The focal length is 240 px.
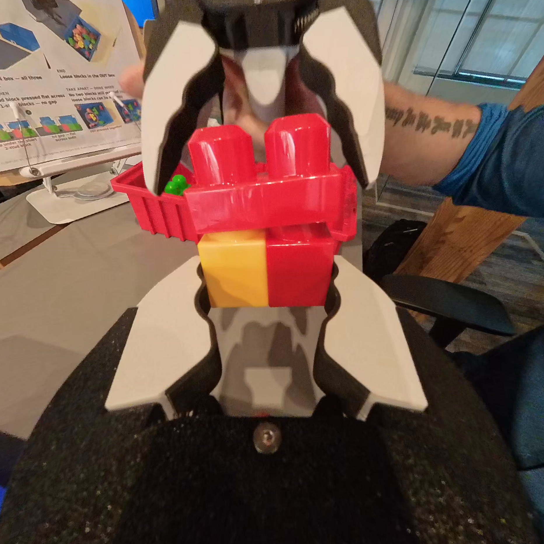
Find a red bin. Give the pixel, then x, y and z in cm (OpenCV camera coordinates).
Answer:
(151,212), at (-22.3, -11.0, 43.6)

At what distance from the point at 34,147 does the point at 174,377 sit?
516 millimetres

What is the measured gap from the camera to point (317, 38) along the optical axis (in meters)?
0.12

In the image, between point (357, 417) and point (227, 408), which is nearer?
point (357, 417)

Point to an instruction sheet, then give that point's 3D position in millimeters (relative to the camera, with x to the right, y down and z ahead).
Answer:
(51, 85), at (-345, -292, 369)

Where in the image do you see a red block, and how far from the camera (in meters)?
[299, 273], 0.115 meters

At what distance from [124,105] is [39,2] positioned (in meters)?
0.14

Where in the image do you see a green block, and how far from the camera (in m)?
(175, 185), 0.455 m

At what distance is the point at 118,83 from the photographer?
16.88 inches

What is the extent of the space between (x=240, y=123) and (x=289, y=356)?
0.27 meters

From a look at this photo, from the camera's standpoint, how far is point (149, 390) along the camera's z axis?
61mm

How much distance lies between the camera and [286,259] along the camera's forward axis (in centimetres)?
11.1

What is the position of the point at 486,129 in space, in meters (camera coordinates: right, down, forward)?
(0.247, -0.164, 0.274)

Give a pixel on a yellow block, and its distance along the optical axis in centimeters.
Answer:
(233, 273), 11.4 centimeters

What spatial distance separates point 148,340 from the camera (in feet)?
0.24

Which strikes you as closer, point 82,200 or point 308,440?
point 308,440

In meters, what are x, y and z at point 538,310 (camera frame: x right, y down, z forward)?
(1.733, 0.251, 1.535)

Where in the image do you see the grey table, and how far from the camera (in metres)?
[66, 282], 0.371 metres

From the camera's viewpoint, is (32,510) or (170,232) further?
(170,232)

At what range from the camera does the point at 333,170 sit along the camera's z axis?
9.4cm

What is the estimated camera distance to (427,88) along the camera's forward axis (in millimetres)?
3925

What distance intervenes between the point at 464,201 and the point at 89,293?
22.35 inches

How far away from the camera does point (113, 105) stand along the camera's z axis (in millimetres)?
432
